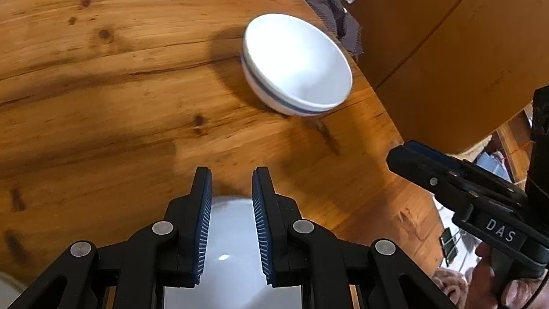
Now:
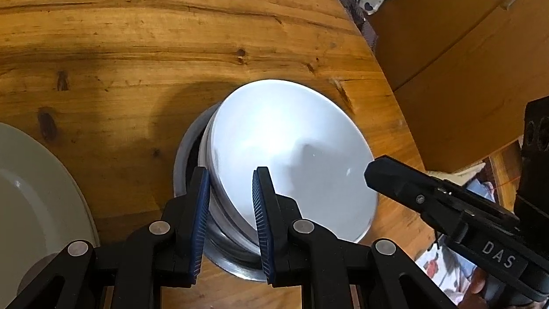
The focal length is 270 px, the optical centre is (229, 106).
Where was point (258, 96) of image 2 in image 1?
hidden
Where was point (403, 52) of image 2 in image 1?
[390, 36]
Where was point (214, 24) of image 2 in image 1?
[164, 91]
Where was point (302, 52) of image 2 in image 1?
hidden
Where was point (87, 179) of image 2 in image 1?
hidden
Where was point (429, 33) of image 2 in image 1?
[416, 13]
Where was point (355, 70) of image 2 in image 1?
hidden
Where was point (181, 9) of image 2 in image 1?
[125, 81]
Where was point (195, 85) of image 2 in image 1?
[150, 177]
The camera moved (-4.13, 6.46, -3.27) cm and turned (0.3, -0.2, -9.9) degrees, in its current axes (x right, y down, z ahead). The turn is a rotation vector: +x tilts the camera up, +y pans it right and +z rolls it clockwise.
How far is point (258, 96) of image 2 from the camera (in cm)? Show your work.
Match in image 1: hidden, so can't triangulate
Depth by eye ≈ 16.1 cm
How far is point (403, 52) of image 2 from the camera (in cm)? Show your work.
Match in image 1: (390, 36)
Lens distortion: too large to triangulate
Depth by eye ≈ 88.3 cm
